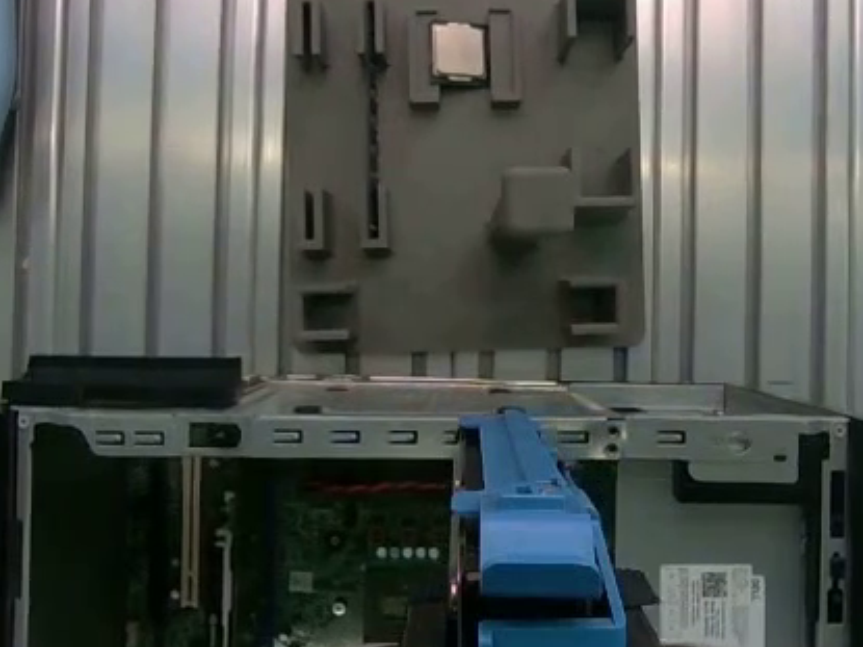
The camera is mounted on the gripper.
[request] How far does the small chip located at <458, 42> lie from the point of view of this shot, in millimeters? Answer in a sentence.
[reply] The small chip located at <458, 42> is at a depth of 479 millimeters.
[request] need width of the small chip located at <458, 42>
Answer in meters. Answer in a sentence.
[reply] To grasp the small chip located at <458, 42>, the gripper must open about 0.03 meters.
